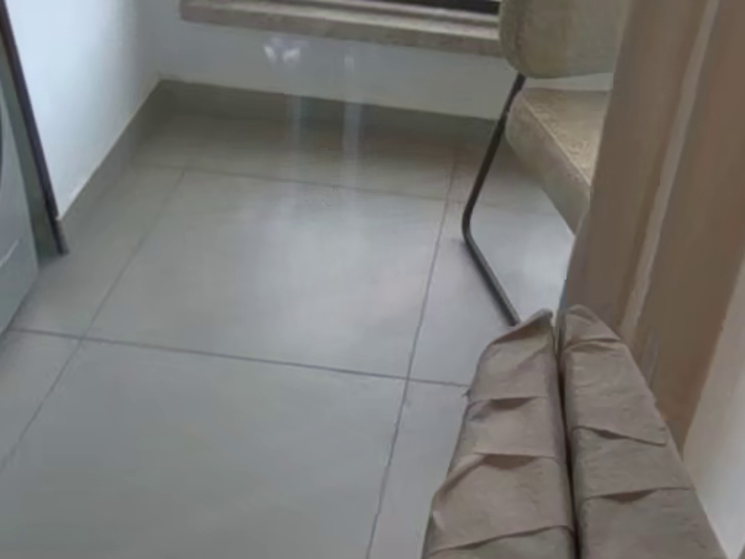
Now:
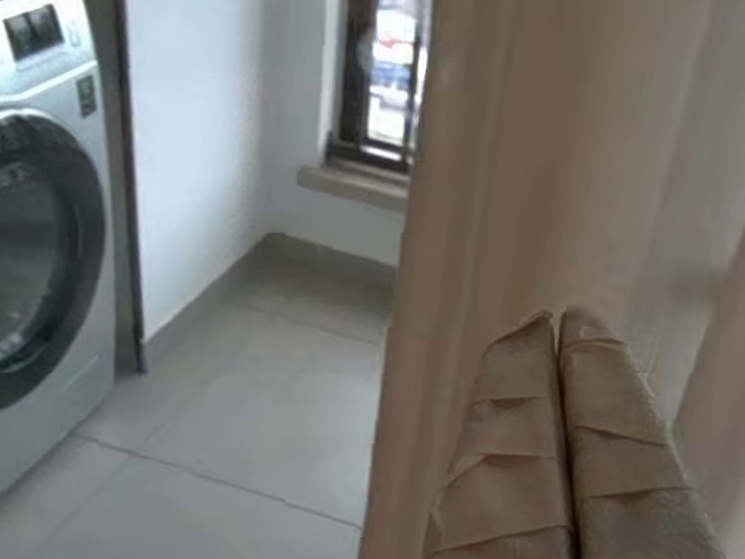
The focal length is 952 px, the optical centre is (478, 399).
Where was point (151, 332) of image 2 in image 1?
[64, 207]
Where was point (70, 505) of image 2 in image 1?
[30, 403]
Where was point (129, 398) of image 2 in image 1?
[57, 282]
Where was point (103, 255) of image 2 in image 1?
[0, 124]
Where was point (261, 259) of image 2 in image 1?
[158, 111]
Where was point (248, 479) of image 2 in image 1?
[211, 343]
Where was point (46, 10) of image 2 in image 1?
out of view
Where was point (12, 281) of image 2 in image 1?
out of view
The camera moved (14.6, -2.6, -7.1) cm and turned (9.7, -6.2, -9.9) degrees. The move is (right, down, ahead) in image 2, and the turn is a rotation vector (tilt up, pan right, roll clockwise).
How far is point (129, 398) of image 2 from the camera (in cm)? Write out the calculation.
In image 1: (57, 282)
Lens distortion: small
Corrected for the turn = (57, 282) rotated by (-9.7, 6.2, 9.9) degrees = (190, 386)
Parallax in x = 190 - 129 = 61 px
Pixels from centre = 190 - 478 = -288 px
Depth = (focal length * move right - pixels from centre * move ahead) / parallax = (952 * 14.6 - (-288) * (-7.1)) / 61 = (13899.2 - 2044.8) / 61 = 11854.4 / 61 = 194.3 cm
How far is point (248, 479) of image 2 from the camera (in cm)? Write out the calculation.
In image 1: (211, 343)
Lens distortion: small
Corrected for the turn = (211, 343) rotated by (-9.7, 6.2, 9.9) degrees = (318, 468)
Parallax in x = 318 - 248 = 70 px
Pixels from centre = 318 - 478 = -160 px
Depth = (focal length * move right - pixels from centre * move ahead) / parallax = (952 * 14.6 - (-160) * (-7.1)) / 70 = (13899.2 - 1136) / 70 = 12763.2 / 70 = 182.3 cm
